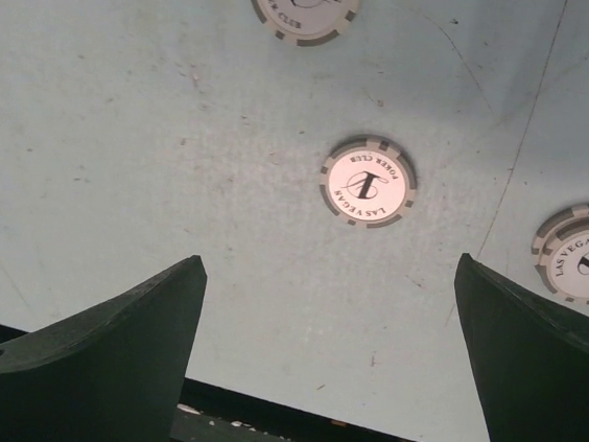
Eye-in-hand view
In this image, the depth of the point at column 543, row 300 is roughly 0.101 metres.
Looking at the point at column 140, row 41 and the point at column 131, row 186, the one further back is the point at column 131, row 186.
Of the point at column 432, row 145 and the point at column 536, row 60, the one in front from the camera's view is the point at column 536, row 60.
